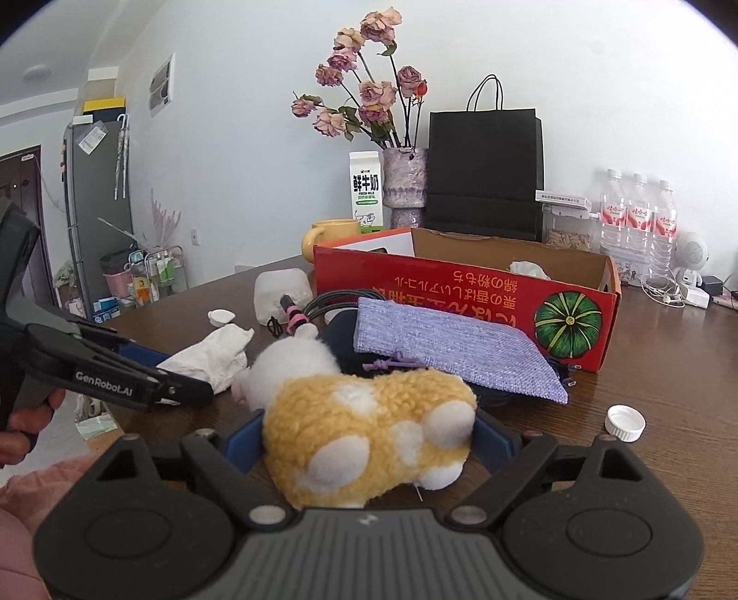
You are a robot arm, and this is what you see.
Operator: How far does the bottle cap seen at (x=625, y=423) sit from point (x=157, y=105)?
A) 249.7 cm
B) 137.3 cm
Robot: A) 249.7 cm
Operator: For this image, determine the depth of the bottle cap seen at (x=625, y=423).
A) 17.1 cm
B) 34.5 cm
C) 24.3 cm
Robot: A) 17.1 cm
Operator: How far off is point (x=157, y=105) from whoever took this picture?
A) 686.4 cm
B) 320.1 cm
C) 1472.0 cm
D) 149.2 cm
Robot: D) 149.2 cm
